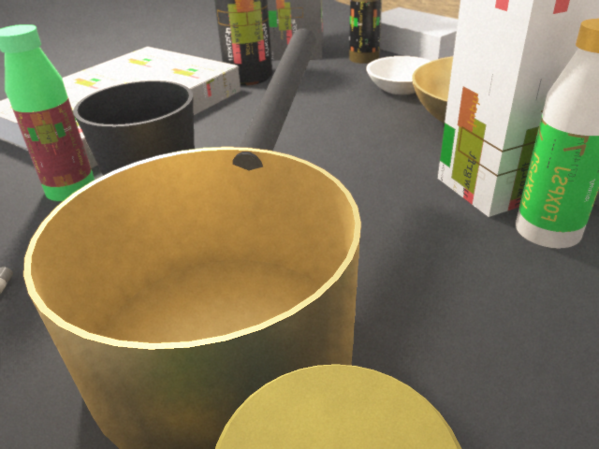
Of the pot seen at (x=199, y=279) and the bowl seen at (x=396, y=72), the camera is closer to the pot.
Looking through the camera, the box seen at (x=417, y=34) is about 72 cm away.
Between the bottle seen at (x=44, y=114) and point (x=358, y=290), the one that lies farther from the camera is the bottle seen at (x=44, y=114).
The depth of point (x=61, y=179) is 46 cm.
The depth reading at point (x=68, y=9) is 108 cm.
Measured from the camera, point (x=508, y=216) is 43 cm away.
